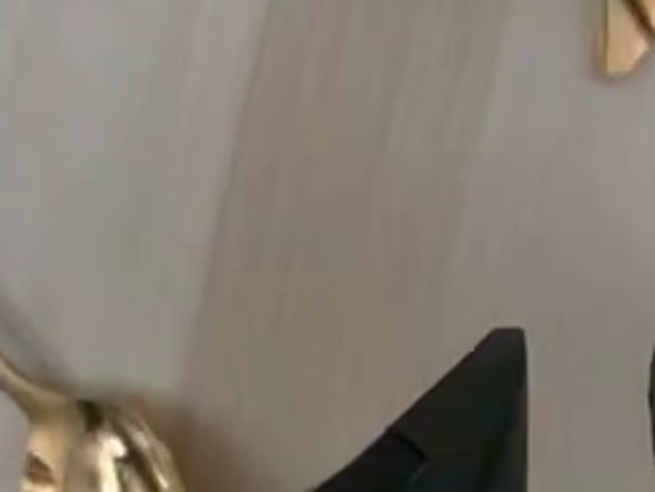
**Using depth, how far is the spot at pixel (578, 422) from the spot at pixel (6, 307)?**
The spot at pixel (6, 307) lies at a distance from the spot at pixel (578, 422) of about 118 millimeters.

**Work out how far the spot at pixel (6, 307) is from the camera's viewpoint.**
The spot at pixel (6, 307) appears at a camera distance of 184 millimeters.

**How far off is the spot at pixel (498, 272) from whoever took this picture?**
The spot at pixel (498, 272) appears at a camera distance of 156 millimeters.

**Please tell me the depth of the spot at pixel (191, 292) as seen from the camera.**
Along the camera's viewing axis, the spot at pixel (191, 292) is 173 millimeters out.

**What distance is the spot at pixel (578, 422) from the camera at?**
The camera's distance to the spot at pixel (578, 422) comes out to 152 millimeters.

